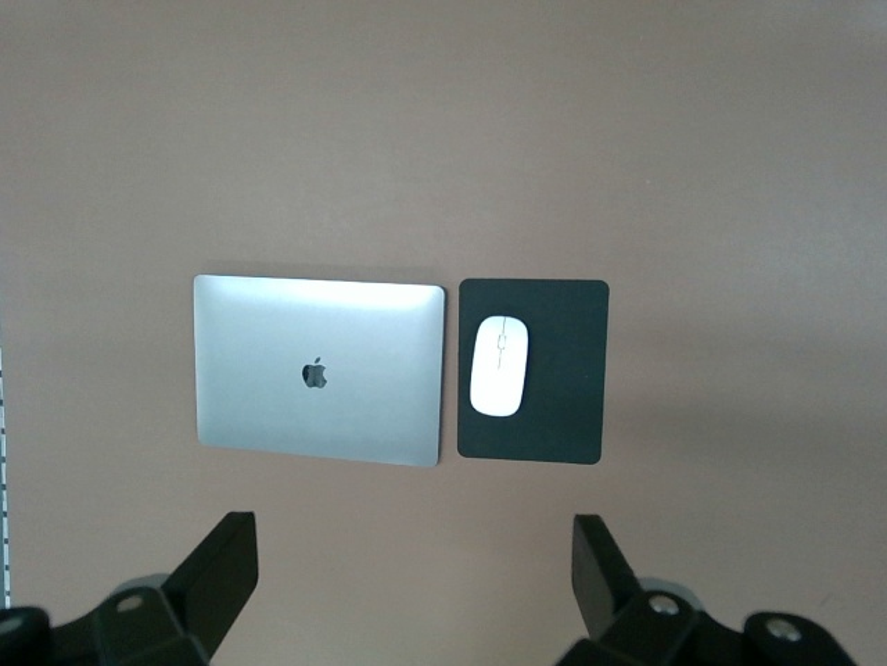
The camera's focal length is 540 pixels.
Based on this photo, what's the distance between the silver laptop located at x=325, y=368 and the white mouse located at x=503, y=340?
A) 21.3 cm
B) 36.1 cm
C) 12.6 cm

A)

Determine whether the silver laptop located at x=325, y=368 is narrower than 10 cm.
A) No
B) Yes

A)

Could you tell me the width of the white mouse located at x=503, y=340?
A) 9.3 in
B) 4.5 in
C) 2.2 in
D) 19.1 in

C)

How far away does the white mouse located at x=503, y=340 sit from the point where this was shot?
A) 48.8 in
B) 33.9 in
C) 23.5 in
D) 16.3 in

C)

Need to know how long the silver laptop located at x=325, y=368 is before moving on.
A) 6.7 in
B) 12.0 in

B)

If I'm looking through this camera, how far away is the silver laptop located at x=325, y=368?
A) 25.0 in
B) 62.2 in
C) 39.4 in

A)

